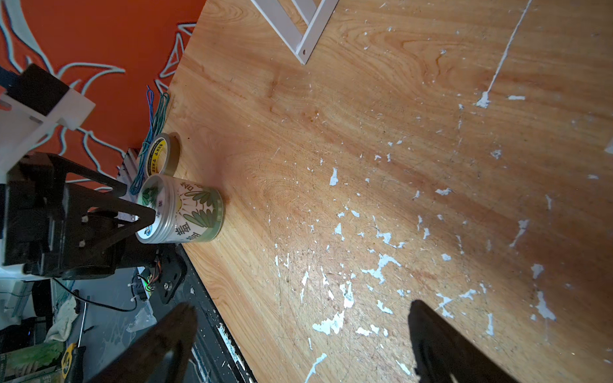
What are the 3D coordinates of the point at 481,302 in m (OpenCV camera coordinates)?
(0.128, 0.076, 0.168)

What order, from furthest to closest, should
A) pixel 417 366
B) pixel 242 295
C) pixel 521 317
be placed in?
pixel 242 295, pixel 417 366, pixel 521 317

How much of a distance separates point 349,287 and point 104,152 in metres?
0.665

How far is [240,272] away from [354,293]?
154 millimetres

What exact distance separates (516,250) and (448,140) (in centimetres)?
9.0

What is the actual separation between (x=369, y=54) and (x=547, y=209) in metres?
0.203

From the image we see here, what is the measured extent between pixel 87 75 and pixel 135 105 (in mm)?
98

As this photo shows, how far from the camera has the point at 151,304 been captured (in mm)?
384

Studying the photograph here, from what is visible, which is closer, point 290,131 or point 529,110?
point 529,110

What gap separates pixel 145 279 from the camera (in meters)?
0.414

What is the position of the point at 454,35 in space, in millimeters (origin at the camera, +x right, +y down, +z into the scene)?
(137, -134, 206)

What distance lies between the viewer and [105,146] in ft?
1.764

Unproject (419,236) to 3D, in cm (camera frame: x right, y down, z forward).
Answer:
(9.7, 3.6, 19.4)

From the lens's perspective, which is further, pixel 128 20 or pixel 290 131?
pixel 128 20

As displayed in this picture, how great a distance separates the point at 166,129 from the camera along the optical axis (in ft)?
1.539

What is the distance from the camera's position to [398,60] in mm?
229

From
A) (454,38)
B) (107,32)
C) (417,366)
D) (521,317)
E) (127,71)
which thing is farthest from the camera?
(127,71)

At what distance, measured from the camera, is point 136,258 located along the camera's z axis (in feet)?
1.178

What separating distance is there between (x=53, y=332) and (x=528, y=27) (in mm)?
1071

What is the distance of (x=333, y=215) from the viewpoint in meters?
0.238

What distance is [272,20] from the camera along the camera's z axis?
23.7 centimetres

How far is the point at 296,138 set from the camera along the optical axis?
0.281 m

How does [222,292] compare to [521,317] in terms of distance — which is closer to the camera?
[521,317]
